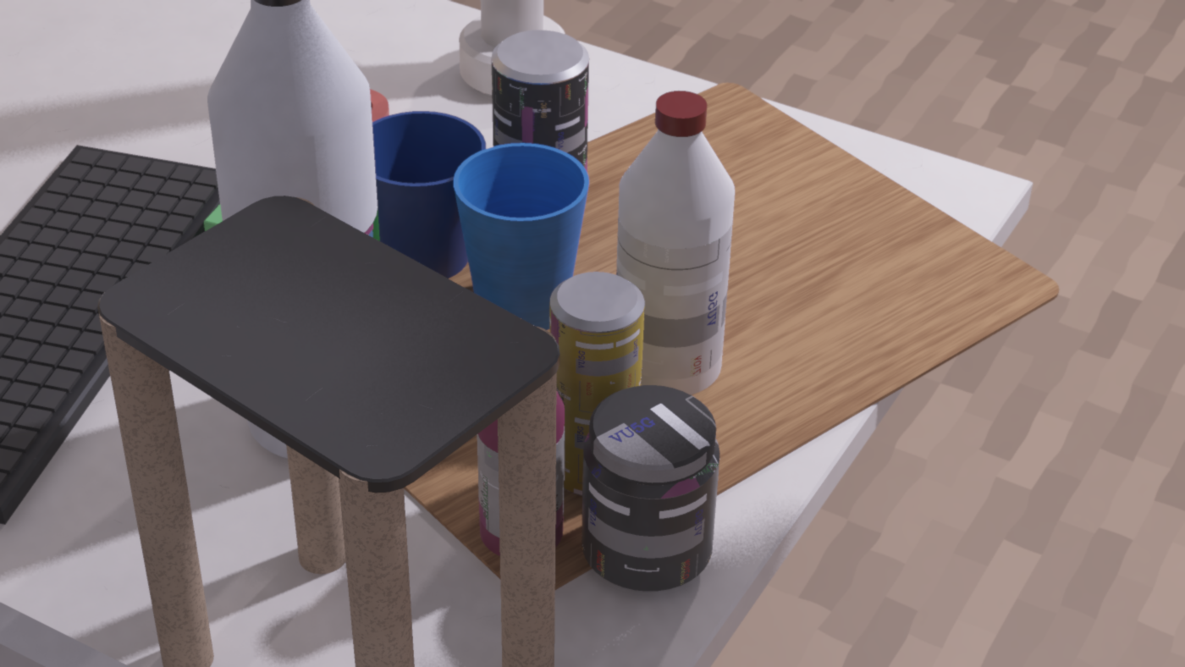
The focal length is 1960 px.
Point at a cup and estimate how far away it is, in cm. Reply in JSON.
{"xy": [424, 206], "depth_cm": 126.8}
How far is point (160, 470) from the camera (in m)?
0.959
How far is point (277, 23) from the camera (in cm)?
102.4
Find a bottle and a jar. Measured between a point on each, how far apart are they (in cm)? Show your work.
Bottle: at (678, 245), depth ~ 115.9 cm
Jar: at (649, 487), depth ~ 105.3 cm
Difference in the image plane ~ 13.6 cm
Depth difference = 115.9 - 105.3 = 10.6 cm
Distance = sqrt(difference in the image plane**2 + depth difference**2) = sqrt(13.6**2 + 10.6**2) = 17.2 cm
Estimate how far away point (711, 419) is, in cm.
107.2
